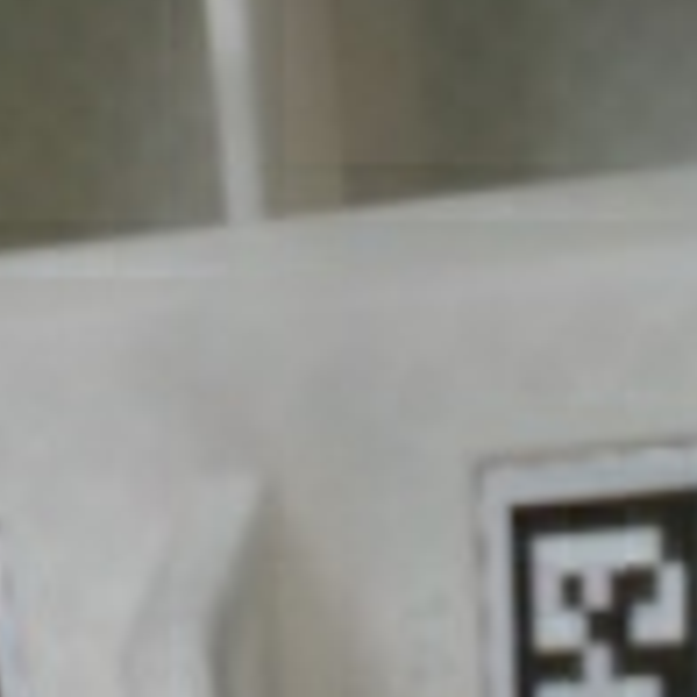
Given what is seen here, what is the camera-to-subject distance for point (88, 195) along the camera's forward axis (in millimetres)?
171

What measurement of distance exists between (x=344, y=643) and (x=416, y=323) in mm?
22

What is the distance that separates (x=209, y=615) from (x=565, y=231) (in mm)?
38

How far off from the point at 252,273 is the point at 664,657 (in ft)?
0.15

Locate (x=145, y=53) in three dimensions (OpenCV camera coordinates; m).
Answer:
(-0.028, -0.024, 0.164)

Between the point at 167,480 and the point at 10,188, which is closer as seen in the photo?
the point at 167,480

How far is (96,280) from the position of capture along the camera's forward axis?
4.55 inches

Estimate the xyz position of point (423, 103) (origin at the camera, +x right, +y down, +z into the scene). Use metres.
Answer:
(0.010, -0.020, 0.159)

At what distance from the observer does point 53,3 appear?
165 mm

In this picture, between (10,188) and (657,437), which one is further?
(10,188)

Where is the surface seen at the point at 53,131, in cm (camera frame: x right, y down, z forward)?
(-4.2, -1.8, 17.0)

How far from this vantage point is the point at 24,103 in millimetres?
169

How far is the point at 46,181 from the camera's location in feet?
0.56

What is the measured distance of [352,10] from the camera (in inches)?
6.21

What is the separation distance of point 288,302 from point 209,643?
20 mm

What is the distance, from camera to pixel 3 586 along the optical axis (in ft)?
0.41

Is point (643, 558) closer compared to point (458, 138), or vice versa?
point (643, 558)

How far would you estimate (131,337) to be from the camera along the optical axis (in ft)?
0.38

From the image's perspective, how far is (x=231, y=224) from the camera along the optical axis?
0.385ft

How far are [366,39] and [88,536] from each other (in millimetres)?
59

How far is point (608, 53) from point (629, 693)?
5.9cm
